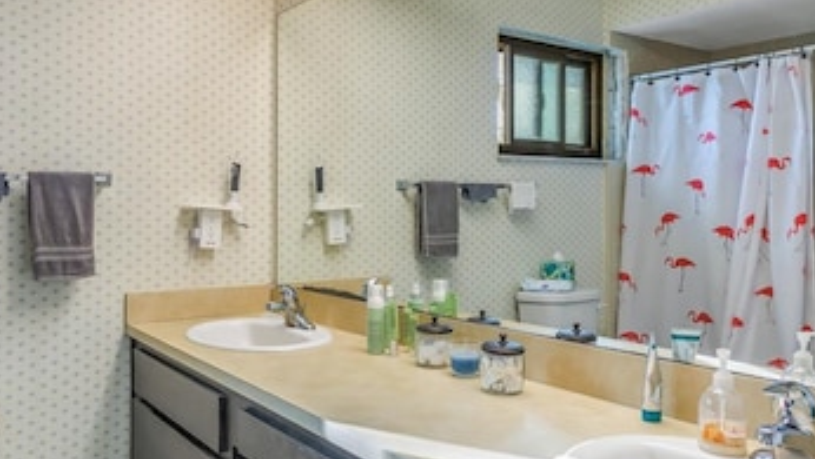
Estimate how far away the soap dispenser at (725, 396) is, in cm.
119.5
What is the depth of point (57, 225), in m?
2.256
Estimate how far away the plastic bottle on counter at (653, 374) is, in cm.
139.6
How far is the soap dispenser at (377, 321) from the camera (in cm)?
207.7
